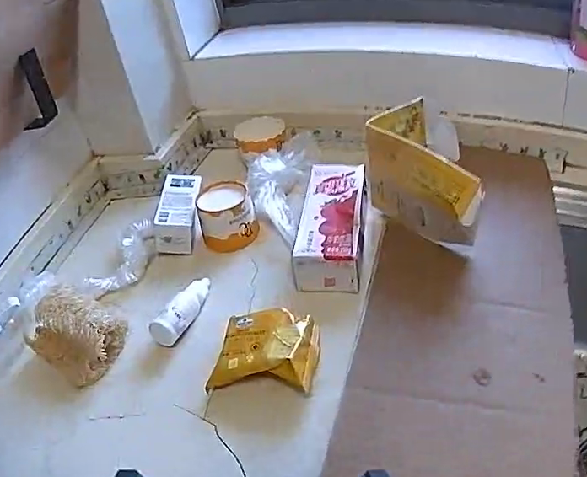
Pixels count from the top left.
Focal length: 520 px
(1) Give me the depth of the crumpled yellow snack wrapper at pixel (266, 351). Reply in plain English.
Solution: Looking through the camera, the crumpled yellow snack wrapper at pixel (266, 351) is about 0.344 m away.
(2) Give me the depth of the point at (400, 124). Reply in plain English.
Solution: Looking through the camera, the point at (400, 124) is about 0.462 m away.
(3) Give me the depth of the point at (457, 324). Reply in plain English.
Solution: Looking through the camera, the point at (457, 324) is about 0.371 m away.
(4) Give me the depth of the point at (326, 56). Reply in plain English.
Solution: Looking through the camera, the point at (326, 56) is about 0.556 m away.
(5) Give me the depth of the point at (336, 356). Reply in plain English.
Solution: Looking through the camera, the point at (336, 356) is about 0.373 m away.
